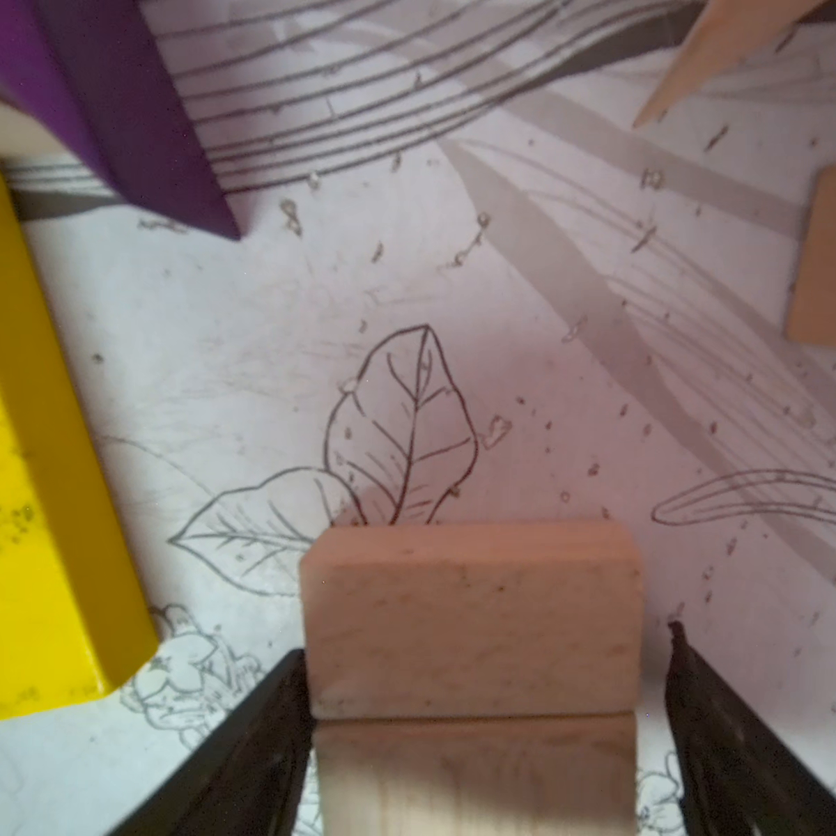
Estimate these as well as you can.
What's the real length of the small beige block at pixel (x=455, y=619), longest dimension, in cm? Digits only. 5.9
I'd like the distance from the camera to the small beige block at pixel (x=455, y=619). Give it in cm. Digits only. 8.2
